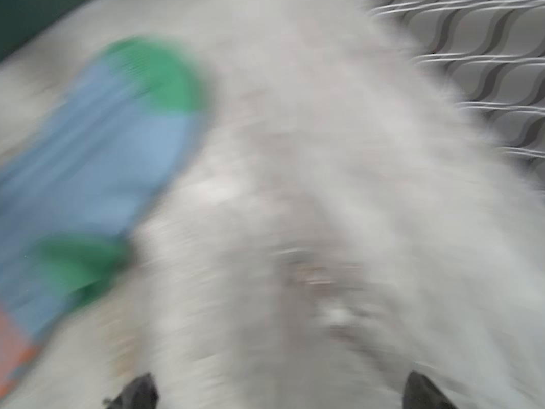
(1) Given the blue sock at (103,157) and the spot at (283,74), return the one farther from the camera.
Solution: The spot at (283,74).
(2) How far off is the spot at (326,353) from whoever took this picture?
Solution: 0.260 m.
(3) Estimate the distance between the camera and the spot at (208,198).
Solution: 0.263 m.
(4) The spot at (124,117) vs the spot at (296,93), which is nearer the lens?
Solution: The spot at (124,117).
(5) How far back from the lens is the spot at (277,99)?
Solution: 0.319 m.
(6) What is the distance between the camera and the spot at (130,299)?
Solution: 0.223 m.
